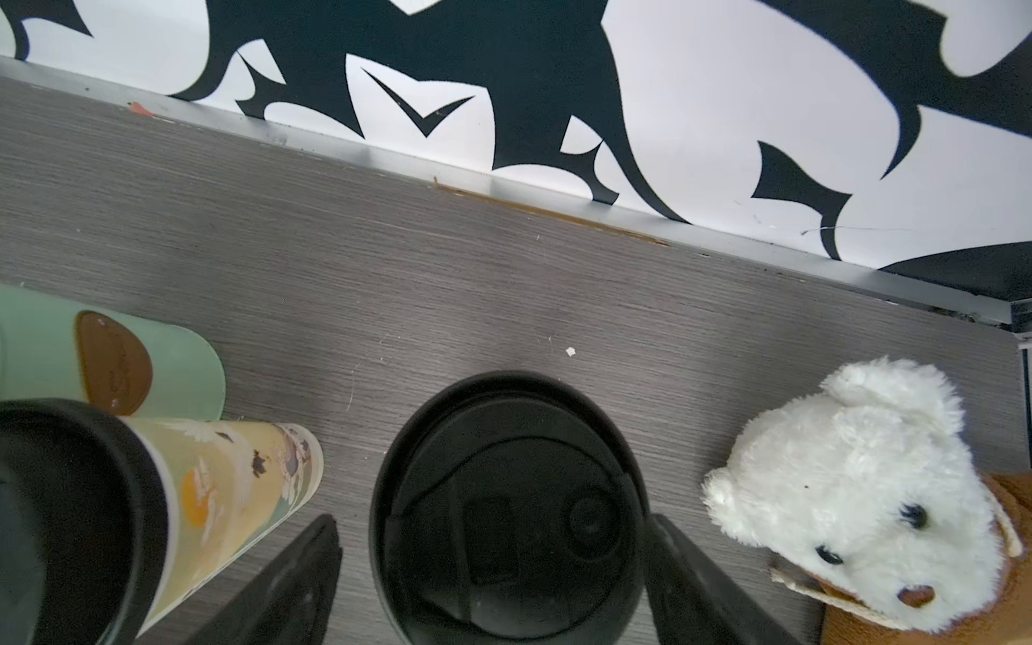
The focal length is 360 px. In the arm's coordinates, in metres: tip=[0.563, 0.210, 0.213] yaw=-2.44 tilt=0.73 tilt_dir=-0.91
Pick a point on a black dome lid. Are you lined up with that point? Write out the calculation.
Black dome lid: at (507, 509)
Spot straight below the gripper: (499, 531)
Gap right in the image ≈ 0.002 m
Gap up in the image ≈ 0.006 m
Image right, in the arm's axes = (cos(yaw), sin(yaw)) = (cos(-2.44), sin(-2.44)) = (-0.764, -0.645)
Image up, in the arm's axes = (-sin(yaw), cos(yaw)) = (0.645, -0.764)
Move = gap right × image right + gap up × image up = 0.002 × (-0.764, -0.645) + 0.006 × (0.645, -0.764) = (0.002, -0.006) m
Target = tip + move = (0.563, 0.210) + (0.002, -0.006) = (0.565, 0.204) m
Distance to move = √(0.002² + (-0.006)²) = 0.006 m
Lined up (within 0.02 m)? 0.006 < 0.02, so yes
